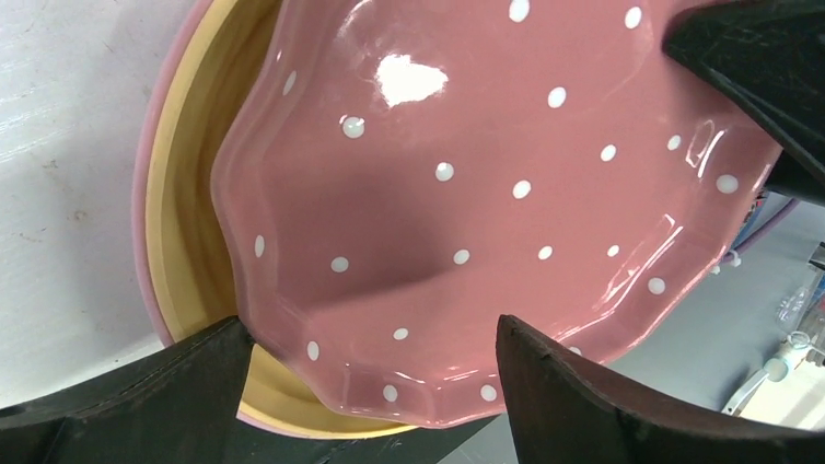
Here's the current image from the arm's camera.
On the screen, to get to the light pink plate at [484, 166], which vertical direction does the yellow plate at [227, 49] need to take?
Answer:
down
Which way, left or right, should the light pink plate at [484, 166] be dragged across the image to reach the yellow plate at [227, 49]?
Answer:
left
